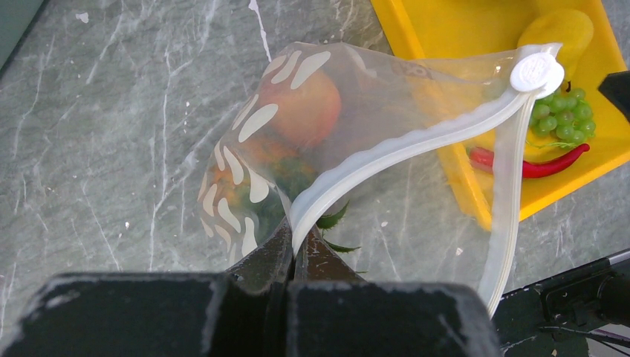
**If the yellow tray at pixel (x=436, y=29) were knocked straight sideways toward the farther of the photo's left and right edges, which edge would it head for, right or left?
A: right
B: left**
B

**With pixel x increasing to the right, is the yellow fruit at pixel (x=563, y=26)'s x-coordinate minus the image centre's x negative or positive?
A: negative
B: positive**
B

